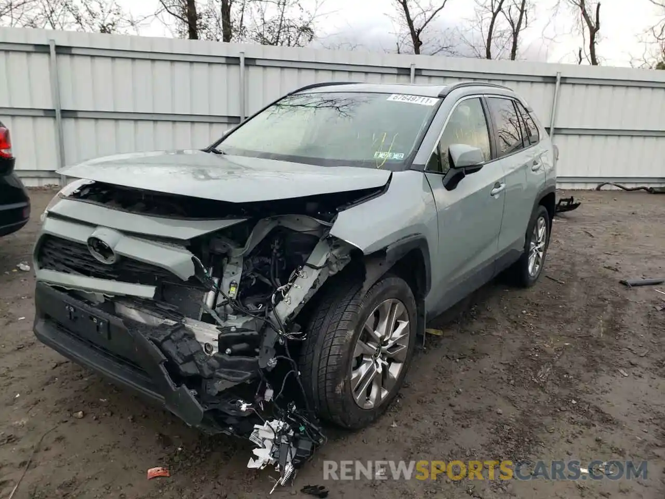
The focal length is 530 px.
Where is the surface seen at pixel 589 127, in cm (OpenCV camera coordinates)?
(545, -260, 1119)

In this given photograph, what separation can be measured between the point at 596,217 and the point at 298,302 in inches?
317

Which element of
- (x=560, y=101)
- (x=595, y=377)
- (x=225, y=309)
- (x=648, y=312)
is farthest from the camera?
(x=560, y=101)

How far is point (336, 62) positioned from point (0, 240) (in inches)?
246

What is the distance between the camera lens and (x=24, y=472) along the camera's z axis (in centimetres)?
250

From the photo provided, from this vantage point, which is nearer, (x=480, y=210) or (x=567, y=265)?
(x=480, y=210)

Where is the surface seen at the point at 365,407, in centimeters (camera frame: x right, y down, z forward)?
(18, 85, 285)

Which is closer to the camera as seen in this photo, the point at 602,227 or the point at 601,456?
the point at 601,456

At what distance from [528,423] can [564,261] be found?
3.71 metres

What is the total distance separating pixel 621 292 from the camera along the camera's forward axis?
5.23 m

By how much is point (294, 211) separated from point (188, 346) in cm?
86

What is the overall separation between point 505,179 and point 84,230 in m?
2.99

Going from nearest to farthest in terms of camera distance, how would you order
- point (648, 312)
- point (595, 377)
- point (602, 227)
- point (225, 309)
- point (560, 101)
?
1. point (225, 309)
2. point (595, 377)
3. point (648, 312)
4. point (602, 227)
5. point (560, 101)

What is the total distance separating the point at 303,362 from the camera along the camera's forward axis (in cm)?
264

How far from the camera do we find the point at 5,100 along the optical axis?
340 inches

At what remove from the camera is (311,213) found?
107 inches

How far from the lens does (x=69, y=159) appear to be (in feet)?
29.7

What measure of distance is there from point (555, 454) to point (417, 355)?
1.22m

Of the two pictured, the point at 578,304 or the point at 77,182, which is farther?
the point at 578,304

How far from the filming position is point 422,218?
9.80 feet

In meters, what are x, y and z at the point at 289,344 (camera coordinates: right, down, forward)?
(-0.22, 0.49, 2.69)

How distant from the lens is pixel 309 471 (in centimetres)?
261

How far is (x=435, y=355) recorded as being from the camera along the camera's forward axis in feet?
12.7
